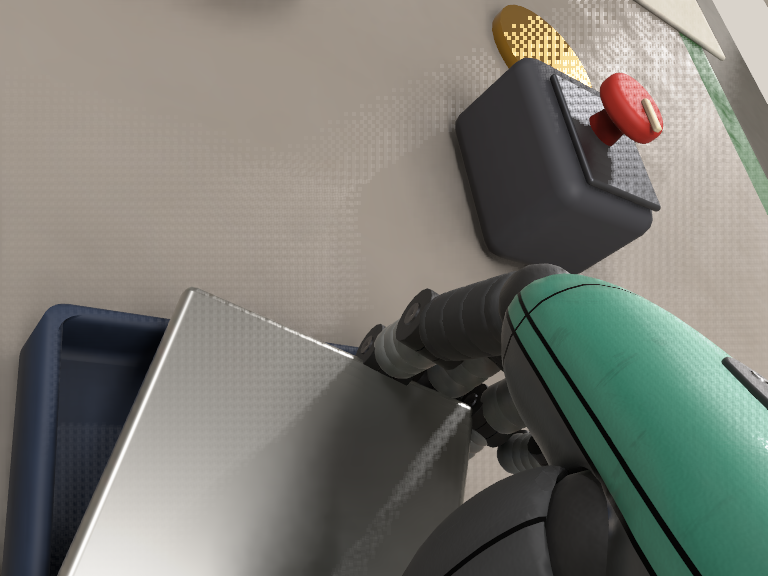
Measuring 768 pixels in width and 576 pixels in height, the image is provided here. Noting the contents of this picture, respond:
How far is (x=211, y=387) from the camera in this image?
17.7 cm

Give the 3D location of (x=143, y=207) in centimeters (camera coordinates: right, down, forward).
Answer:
(-8.1, -2.7, 24.6)

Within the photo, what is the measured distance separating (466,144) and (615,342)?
0.905ft

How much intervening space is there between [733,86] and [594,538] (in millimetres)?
4711

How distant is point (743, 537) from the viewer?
0.076m

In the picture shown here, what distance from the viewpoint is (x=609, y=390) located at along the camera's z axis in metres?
0.101

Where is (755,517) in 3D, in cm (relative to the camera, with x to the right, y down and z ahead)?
(3.9, 2.4, 7.7)

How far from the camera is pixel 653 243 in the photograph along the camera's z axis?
1.571 feet

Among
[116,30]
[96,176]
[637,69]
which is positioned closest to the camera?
[96,176]

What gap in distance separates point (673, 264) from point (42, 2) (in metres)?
0.395

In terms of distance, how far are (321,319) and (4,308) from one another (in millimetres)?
108

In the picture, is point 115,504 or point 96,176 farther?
point 96,176

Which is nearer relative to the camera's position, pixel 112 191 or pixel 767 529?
pixel 767 529

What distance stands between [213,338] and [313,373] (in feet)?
0.091

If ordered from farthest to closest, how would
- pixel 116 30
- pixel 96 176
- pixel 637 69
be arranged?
1. pixel 637 69
2. pixel 116 30
3. pixel 96 176

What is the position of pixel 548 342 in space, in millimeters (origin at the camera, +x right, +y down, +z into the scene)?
(27, 9, 117)

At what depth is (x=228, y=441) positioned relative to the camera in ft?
0.564

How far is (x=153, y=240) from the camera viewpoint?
242 mm

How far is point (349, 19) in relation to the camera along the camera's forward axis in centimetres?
38.1

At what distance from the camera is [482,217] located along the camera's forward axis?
1.163 ft

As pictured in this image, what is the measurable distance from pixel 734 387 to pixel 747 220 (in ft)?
1.905

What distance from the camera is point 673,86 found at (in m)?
0.663

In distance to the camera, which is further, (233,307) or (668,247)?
(668,247)
